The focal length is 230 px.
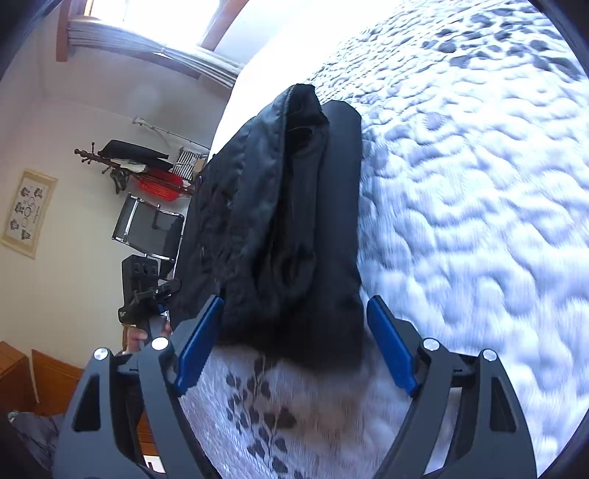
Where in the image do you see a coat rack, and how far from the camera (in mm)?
(116, 165), 1535 mm

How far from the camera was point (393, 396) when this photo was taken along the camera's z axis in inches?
3.21

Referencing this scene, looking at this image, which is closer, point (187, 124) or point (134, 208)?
point (134, 208)

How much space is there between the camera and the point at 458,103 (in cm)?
8.6

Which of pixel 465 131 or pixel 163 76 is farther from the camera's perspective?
pixel 163 76

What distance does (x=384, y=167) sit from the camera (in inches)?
4.98

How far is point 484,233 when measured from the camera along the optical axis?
0.227 ft

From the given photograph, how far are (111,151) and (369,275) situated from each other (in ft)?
7.88

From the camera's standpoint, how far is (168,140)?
2.18m

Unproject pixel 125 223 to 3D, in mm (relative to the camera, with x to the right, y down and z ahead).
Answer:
(-1358, -149, 1420)

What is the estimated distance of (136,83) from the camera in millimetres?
1410

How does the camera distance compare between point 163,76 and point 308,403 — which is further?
point 163,76

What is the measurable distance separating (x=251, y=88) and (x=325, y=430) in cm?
79.1

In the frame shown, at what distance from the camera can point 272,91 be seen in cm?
41.6

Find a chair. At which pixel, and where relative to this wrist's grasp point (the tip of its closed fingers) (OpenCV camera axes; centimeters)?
(151, 228), offset (-132.8, -15.7, 163.5)

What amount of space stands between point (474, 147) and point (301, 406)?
7.41 inches

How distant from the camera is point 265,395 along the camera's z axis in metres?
0.16

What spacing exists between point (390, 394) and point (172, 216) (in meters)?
2.18

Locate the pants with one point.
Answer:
(295, 221)

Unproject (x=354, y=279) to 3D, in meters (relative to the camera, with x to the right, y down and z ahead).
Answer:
(0.030, 0.020, 0.115)
